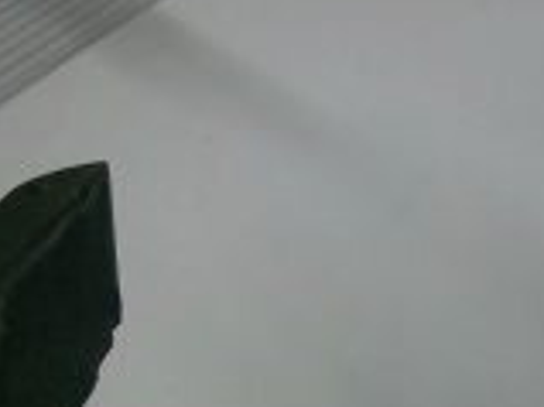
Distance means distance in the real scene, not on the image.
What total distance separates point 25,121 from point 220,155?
8.9cm

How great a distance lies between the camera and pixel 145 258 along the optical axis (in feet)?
0.818

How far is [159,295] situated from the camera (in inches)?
9.44

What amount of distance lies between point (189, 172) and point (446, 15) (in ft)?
0.379

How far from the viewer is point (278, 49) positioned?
0.960 ft

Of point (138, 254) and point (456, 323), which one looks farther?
point (138, 254)

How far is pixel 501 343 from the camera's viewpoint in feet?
0.661

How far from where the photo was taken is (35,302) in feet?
0.249

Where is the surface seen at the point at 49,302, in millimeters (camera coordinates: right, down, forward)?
(-22, 10, 79)

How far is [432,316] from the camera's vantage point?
0.212 meters

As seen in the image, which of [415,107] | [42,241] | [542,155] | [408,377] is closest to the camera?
[42,241]

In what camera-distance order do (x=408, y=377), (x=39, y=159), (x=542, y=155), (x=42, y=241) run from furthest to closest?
1. (x=39, y=159)
2. (x=542, y=155)
3. (x=408, y=377)
4. (x=42, y=241)

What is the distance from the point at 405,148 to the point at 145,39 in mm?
130

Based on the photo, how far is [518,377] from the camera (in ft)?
0.641

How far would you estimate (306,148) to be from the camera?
0.851 feet

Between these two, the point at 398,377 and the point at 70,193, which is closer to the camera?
the point at 70,193

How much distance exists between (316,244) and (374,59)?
0.269ft

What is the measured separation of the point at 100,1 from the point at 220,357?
7.50 inches

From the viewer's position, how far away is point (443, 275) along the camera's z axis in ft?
0.716

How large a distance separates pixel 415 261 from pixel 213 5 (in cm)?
15.6

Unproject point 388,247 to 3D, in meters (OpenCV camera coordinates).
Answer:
(0.036, 0.013, 0.228)

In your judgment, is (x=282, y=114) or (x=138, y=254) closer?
(x=138, y=254)

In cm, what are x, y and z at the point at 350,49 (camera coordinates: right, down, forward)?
(3.1, -5.9, 28.3)
